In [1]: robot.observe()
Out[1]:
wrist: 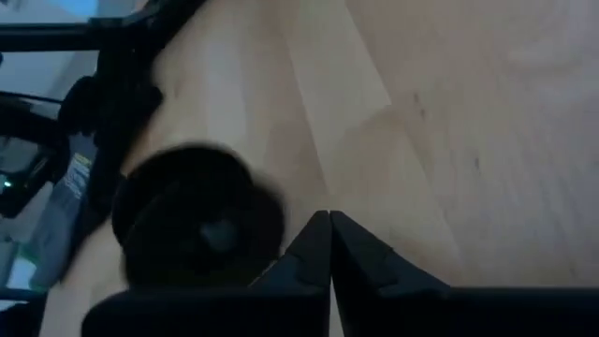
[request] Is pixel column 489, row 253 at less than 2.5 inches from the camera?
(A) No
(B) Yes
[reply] (A)
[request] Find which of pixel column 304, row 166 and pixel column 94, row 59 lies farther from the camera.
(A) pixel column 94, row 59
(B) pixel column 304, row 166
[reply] (A)
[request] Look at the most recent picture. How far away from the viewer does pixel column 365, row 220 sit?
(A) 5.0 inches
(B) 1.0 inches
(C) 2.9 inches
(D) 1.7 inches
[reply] (A)
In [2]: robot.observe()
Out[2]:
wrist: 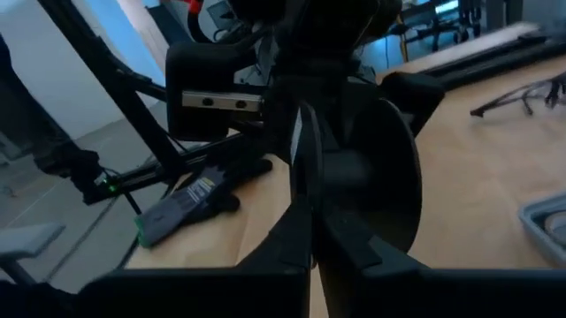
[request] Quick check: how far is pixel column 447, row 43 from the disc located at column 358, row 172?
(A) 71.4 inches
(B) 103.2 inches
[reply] (B)
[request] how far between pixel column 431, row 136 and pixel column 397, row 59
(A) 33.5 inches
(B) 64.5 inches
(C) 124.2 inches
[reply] (A)
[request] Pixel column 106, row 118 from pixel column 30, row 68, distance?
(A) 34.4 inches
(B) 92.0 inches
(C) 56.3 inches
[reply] (A)
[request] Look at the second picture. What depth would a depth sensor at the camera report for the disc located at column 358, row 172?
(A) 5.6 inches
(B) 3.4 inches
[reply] (A)
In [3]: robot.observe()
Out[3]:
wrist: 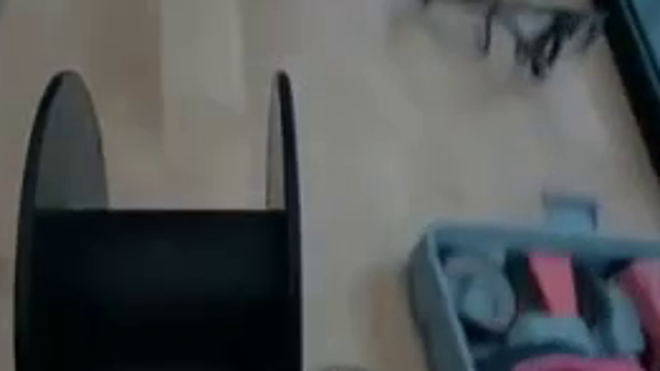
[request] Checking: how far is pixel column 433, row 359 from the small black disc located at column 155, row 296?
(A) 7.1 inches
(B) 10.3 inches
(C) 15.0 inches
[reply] (B)
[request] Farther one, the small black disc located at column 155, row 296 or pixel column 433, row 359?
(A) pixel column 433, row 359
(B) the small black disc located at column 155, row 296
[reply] (A)
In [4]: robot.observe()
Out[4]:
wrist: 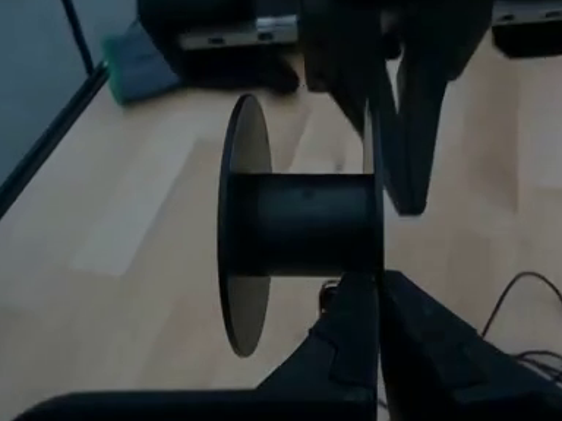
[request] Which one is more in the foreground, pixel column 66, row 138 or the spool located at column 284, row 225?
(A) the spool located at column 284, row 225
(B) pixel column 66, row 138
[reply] (A)
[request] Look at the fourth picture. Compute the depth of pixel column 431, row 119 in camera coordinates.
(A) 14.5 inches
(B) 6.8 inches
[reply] (B)
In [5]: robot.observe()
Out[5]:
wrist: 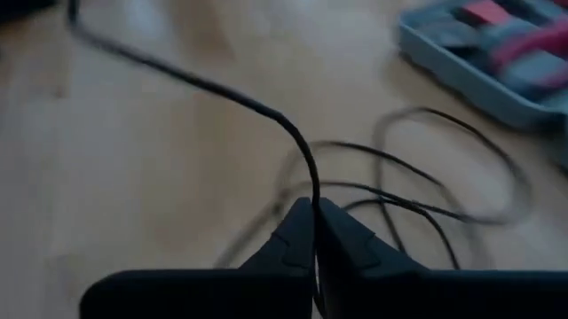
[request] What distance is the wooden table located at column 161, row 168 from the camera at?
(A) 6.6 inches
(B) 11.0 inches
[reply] (A)
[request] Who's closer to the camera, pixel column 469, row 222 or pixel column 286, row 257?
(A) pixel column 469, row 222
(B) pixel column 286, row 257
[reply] (B)
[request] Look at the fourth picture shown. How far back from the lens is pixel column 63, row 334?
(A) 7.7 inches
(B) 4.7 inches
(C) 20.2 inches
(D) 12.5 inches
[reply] (D)
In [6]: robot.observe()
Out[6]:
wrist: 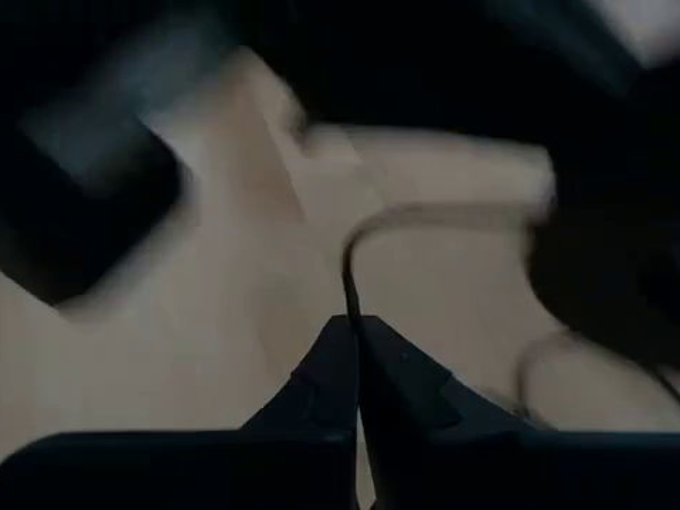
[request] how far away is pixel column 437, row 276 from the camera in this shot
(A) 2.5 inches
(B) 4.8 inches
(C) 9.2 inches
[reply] (C)
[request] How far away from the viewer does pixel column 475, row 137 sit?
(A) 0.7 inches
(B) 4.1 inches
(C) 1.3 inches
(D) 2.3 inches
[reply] (B)
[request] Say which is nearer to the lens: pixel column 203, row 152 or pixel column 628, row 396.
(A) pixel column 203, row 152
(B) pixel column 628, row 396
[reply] (B)
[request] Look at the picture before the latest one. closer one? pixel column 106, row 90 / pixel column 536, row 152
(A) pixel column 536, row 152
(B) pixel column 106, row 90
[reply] (A)
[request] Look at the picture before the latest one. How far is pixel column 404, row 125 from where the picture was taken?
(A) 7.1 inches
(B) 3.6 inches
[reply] (A)
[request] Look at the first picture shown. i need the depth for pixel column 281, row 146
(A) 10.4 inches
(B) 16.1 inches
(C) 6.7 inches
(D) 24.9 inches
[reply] (C)
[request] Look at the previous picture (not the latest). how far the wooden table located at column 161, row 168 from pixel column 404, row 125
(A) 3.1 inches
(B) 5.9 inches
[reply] (B)
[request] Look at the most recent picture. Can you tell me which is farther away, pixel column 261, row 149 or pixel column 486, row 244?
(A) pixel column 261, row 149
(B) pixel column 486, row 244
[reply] (A)
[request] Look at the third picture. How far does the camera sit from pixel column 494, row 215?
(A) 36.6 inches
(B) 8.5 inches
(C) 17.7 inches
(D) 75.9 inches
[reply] (C)
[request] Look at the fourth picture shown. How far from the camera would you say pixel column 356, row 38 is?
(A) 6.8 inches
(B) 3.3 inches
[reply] (A)
